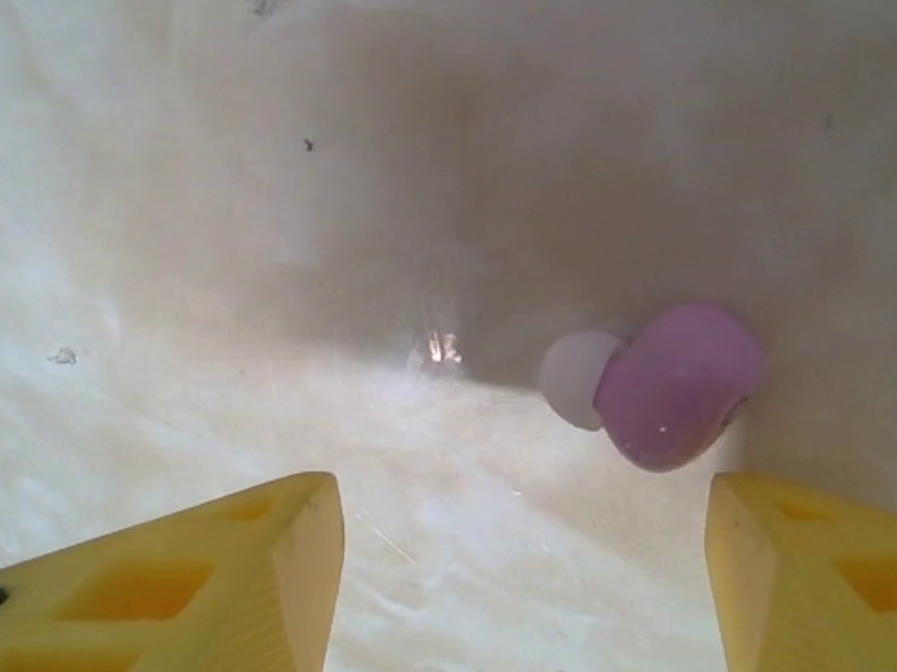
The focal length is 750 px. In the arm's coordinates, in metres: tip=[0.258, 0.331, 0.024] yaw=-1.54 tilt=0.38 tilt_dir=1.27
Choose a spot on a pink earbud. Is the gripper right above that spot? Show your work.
Pink earbud: at (672, 383)
Spot straight below the gripper: (561, 441)
Error right in the picture ≈ 0.016 m
Error up in the picture ≈ 0.018 m
Picture right, in the arm's axes = (cos(yaw), sin(yaw)) = (cos(-1.54), sin(-1.54)) = (0.031, -1.000)
Picture up, in the arm's axes = (-sin(yaw), cos(yaw)) = (1.000, 0.031)
Move = error right × picture right + error up × picture up = 0.016 × (0.031, -1.000) + 0.018 × (1.000, 0.031) = (0.018, -0.015) m
Goal = tip + move = (0.258, 0.331) + (0.018, -0.015) = (0.276, 0.316) m
Length of the move = √(0.018² + (-0.015)²) = 0.023 m
Lined up (within 0.02 m)? 0.023 ≥ 0.02, so no
